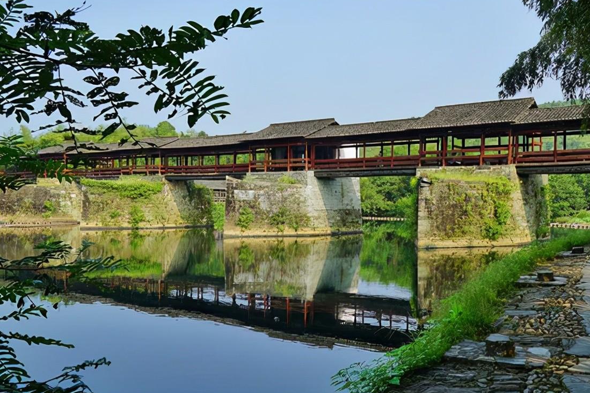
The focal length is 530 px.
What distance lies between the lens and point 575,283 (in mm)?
7666

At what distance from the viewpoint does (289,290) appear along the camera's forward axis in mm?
13059

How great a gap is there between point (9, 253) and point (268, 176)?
13.3 m

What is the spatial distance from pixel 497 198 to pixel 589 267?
10.6 m

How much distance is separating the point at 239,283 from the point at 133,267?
403cm

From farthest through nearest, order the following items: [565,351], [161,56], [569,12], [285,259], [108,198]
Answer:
[108,198], [285,259], [569,12], [565,351], [161,56]

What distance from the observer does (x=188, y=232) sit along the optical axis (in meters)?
32.1

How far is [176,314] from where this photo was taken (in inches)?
424

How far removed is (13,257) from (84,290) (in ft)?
17.3

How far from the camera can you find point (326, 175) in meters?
27.1

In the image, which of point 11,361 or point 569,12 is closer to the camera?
point 11,361

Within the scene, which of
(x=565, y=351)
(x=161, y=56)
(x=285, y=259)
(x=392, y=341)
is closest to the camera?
(x=161, y=56)

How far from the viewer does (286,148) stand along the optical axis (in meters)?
29.3

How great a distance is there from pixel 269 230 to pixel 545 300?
68.8ft

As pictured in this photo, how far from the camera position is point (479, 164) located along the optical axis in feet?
72.0

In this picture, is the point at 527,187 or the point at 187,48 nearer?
the point at 187,48

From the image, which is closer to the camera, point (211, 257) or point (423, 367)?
point (423, 367)

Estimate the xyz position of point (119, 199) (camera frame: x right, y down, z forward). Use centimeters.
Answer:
(-1065, 23, 3268)

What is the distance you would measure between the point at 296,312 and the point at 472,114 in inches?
564

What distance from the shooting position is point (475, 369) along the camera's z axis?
168 inches

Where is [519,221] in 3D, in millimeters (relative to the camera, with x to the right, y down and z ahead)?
(8626, 956, 19740)

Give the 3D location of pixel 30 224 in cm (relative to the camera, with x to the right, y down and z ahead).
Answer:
(-1668, 180, 3408)

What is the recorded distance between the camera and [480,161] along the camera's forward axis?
21232mm
